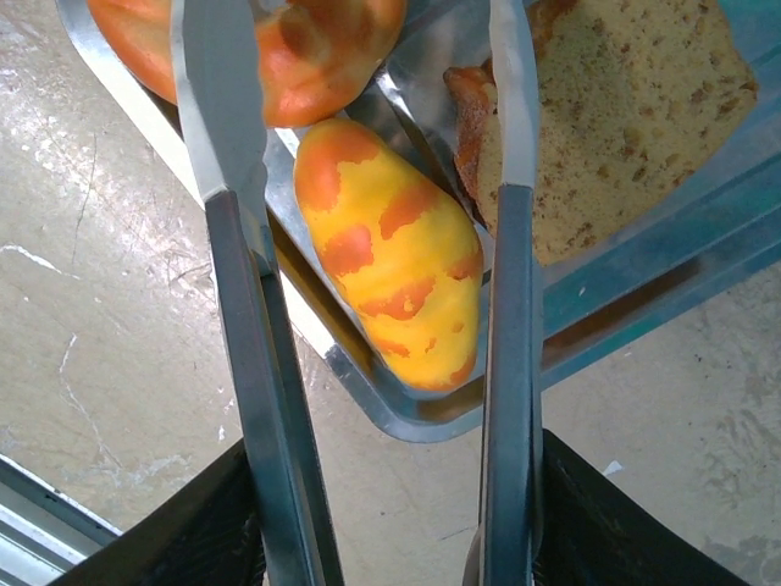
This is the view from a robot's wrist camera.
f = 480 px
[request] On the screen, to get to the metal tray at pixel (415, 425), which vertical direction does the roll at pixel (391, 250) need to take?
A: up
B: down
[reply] B
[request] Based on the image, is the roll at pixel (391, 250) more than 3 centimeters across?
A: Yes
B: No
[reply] A
